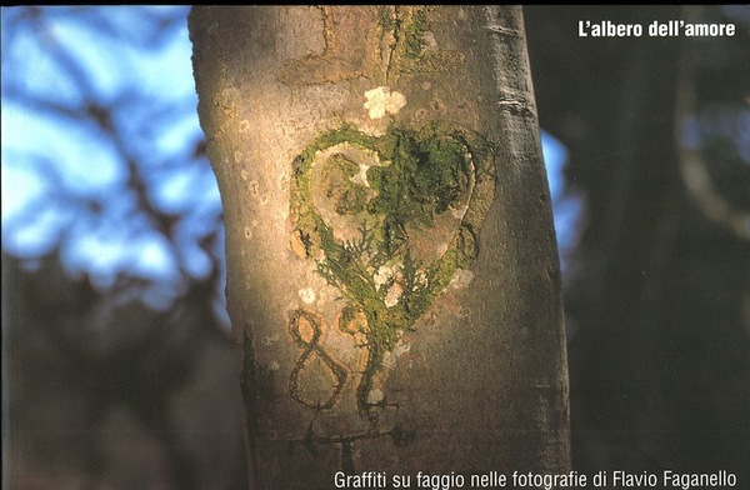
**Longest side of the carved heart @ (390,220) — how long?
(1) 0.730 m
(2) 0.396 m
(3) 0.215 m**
3

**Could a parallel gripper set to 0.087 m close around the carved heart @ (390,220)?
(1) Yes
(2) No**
2

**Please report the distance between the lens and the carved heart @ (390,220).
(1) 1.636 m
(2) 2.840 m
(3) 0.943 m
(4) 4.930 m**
3

